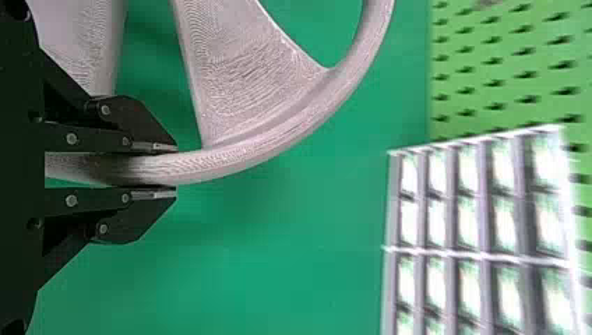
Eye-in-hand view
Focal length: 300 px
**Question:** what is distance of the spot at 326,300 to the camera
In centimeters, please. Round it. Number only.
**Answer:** 37

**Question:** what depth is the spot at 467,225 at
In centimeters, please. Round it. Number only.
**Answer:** 39

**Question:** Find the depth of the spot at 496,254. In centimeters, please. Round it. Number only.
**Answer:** 36

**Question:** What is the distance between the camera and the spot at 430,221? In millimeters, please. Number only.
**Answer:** 426

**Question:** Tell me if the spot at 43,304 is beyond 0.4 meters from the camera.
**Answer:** no

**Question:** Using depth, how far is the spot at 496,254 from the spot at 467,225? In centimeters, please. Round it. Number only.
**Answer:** 5

